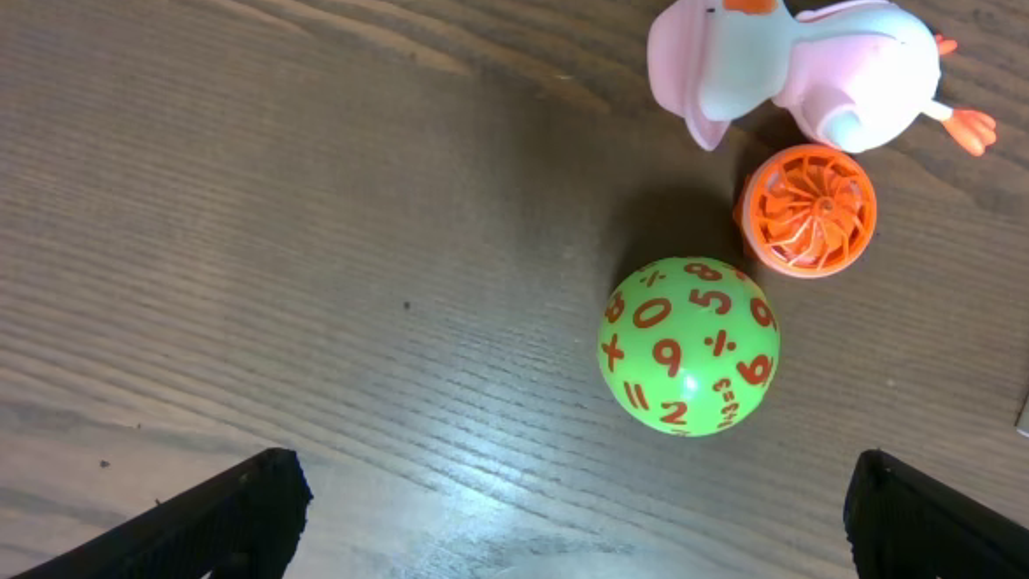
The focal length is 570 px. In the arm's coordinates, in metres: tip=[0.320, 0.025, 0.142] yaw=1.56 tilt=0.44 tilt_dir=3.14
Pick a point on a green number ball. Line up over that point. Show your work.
Green number ball: pixel (688, 343)
Spot straight below the gripper: (564, 352)
Gap right in the picture ~ 0.040 m
Gap up in the picture ~ 0.012 m
Picture right, in the arm's axes = (cos(yaw), sin(yaw)) = (cos(1.56), sin(1.56)) = (0.011, 1.000)
Picture up, in the arm's axes = (-sin(yaw), cos(yaw)) = (-1.000, 0.011)
Move = gap right * picture right + gap up * picture up = 0.040 * (0.011, 1.000) + 0.012 * (-1.000, 0.011) = (-0.012, 0.040) m
Goal = tip + move = (0.320, 0.025) + (-0.012, 0.040) = (0.308, 0.065) m
Length of the move = sqrt((-0.012)**2 + 0.040**2) = 0.042 m
Lined up to begin with (within 0.02 m)? 0.042 >= 0.02, so no
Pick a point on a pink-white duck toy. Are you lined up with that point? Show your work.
Pink-white duck toy: pixel (838, 62)
Spot straight below the gripper: (564, 352)
Gap right in the picture ~ 0.095 m
Gap up in the picture ~ 0.108 m
Picture right, in the arm's axes = (cos(yaw), sin(yaw)) = (cos(1.56), sin(1.56)) = (0.011, 1.000)
Picture up, in the arm's axes = (-sin(yaw), cos(yaw)) = (-1.000, 0.011)
Move = gap right * picture right + gap up * picture up = 0.095 * (0.011, 1.000) + 0.108 * (-1.000, 0.011) = (-0.107, 0.096) m
Goal = tip + move = (0.320, 0.025) + (-0.107, 0.096) = (0.213, 0.121) m
Length of the move = sqrt((-0.107)**2 + 0.096**2) = 0.144 m
Lined up (within 0.02 m)? 0.144 >= 0.02, so no
